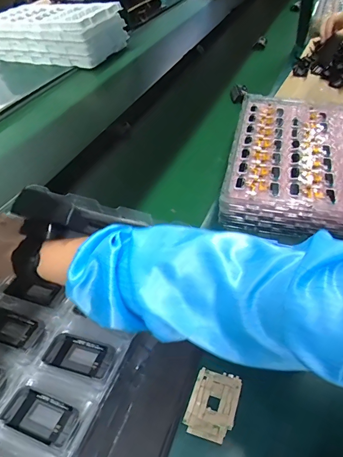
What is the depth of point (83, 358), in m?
0.39
